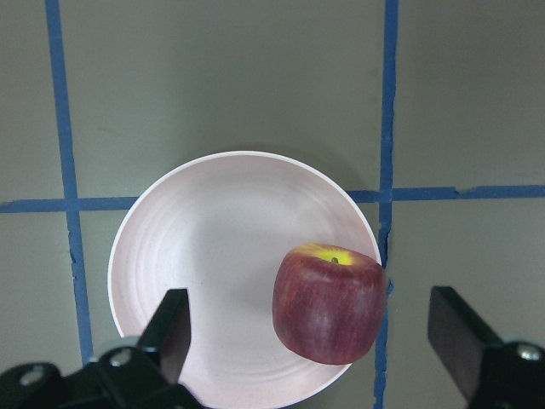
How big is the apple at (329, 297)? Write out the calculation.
True size ≈ 7.7 cm
Edge pixels: (314, 360), (342, 248)
Size in pixels = sqrt((342 - 314)^2 + (360 - 248)^2) = 115 px
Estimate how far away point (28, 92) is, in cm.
28.7
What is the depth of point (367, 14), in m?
0.284
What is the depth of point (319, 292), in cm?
24.0
